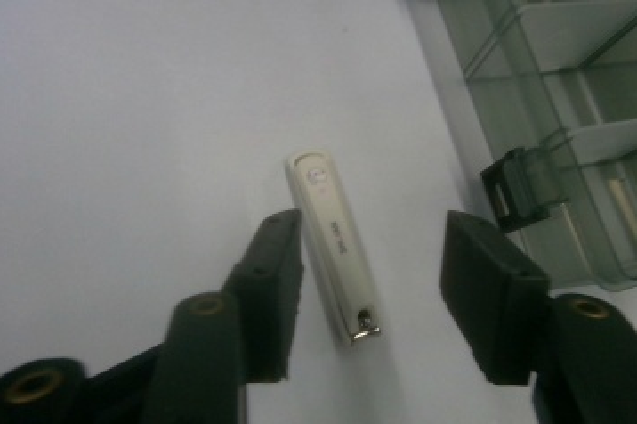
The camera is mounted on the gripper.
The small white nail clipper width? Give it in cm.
1.7 cm.
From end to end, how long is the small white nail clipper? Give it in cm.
6.8 cm.
